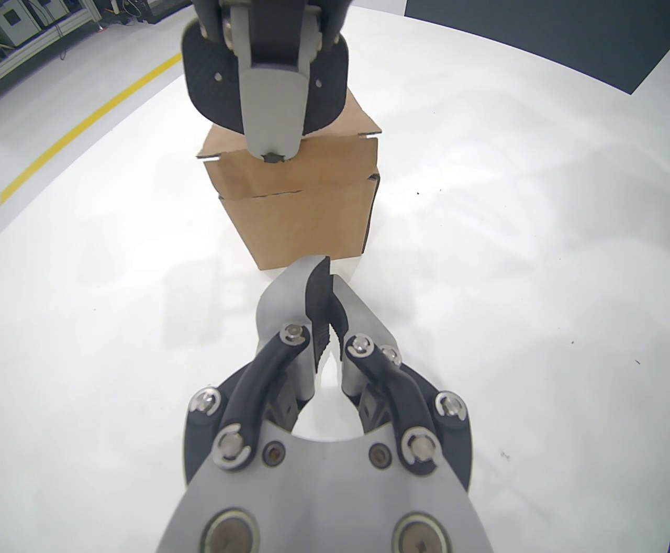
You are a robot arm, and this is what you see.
In this image, the depth of the carton at pixel column 298, row 221 is roughly 154 mm.
From the spot at pixel column 225, row 344 to the carton at pixel column 298, row 221 it is 98 mm.
Measured from the camera, the spot at pixel column 576, row 225 is 203 mm away.
As far as I can tell, the spot at pixel column 415, row 167 is 233 mm from the camera.
